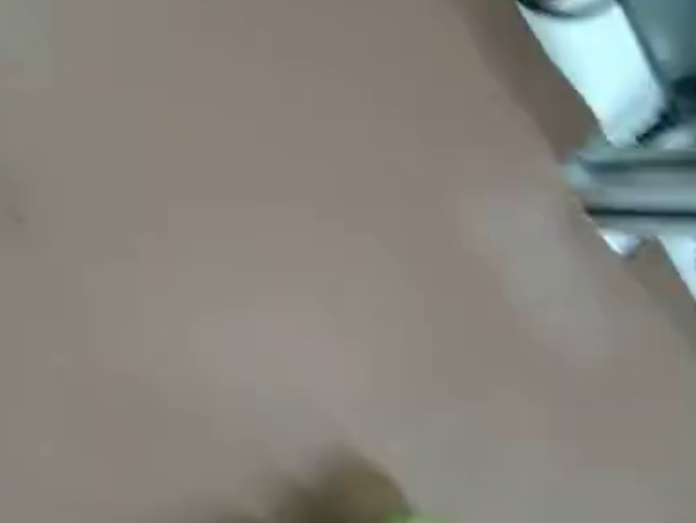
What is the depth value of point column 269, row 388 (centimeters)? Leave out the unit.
40.2
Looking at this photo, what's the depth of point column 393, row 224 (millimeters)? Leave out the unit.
423
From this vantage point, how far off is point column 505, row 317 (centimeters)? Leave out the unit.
45.5
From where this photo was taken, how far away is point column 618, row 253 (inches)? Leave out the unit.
18.9
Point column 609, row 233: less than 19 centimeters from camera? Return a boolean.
false
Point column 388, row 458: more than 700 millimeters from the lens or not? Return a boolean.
false
